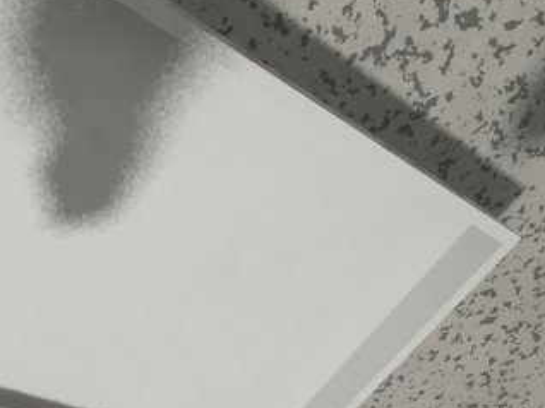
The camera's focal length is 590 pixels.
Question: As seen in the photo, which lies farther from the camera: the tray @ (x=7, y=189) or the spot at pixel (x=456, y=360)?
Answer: the spot at pixel (x=456, y=360)

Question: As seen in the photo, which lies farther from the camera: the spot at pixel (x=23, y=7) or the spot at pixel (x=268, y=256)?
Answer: the spot at pixel (x=268, y=256)

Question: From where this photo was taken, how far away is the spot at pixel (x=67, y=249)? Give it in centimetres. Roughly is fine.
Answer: 13 cm

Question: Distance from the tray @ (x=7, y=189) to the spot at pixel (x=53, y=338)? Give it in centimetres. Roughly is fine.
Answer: 4 cm

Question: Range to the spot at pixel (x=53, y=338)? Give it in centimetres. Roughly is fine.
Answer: 14 cm

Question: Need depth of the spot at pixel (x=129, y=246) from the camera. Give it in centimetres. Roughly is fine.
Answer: 13 cm

